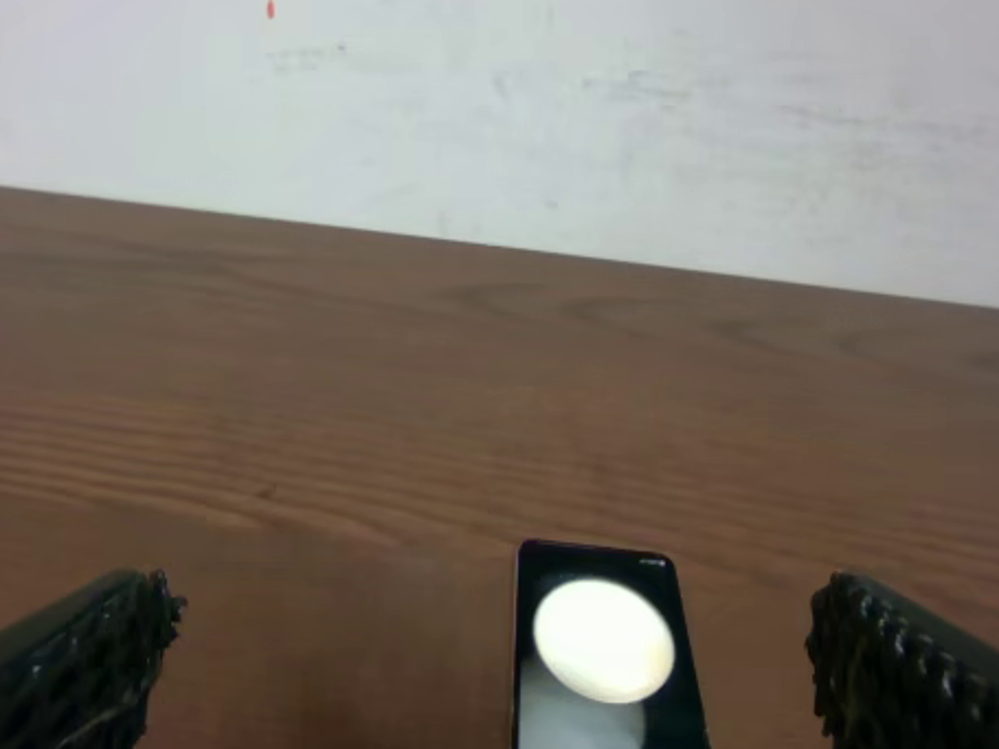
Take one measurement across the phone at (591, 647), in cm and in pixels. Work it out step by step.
Physical size ≈ 6.9 cm
Edges: (514, 647), (688, 647)
Apparent size = 688 − 514 = 174 px
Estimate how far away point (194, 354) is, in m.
0.423
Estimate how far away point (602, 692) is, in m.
0.257
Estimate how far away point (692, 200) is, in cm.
58.6
